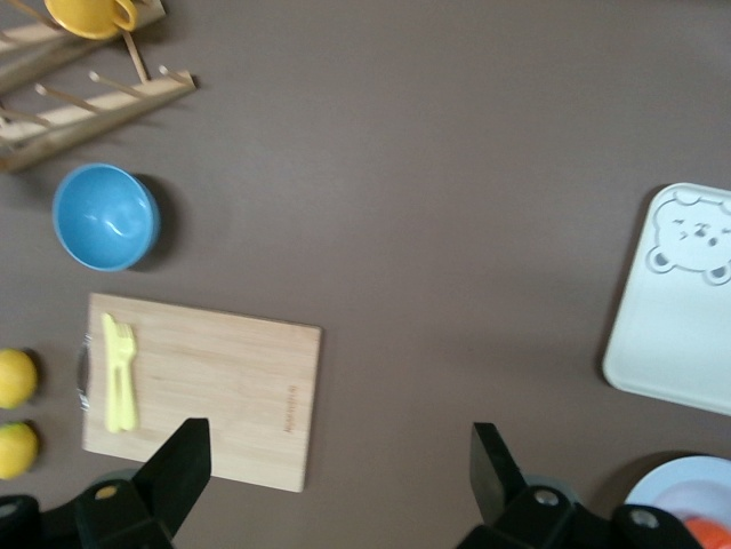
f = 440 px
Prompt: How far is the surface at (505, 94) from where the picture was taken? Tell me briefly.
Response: Maybe 21.5 inches.

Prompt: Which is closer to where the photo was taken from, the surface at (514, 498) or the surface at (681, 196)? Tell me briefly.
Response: The surface at (514, 498) is closer.

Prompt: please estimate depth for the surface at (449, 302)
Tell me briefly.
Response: About 23.0 inches.

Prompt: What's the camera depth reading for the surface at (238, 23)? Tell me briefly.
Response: It's 22.3 inches away.

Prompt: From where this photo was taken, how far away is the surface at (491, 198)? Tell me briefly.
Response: 22.1 inches from the camera.

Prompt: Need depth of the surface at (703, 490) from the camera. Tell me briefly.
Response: Maybe 22.2 inches.

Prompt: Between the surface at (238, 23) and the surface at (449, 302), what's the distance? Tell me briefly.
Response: Just about 17.8 inches.

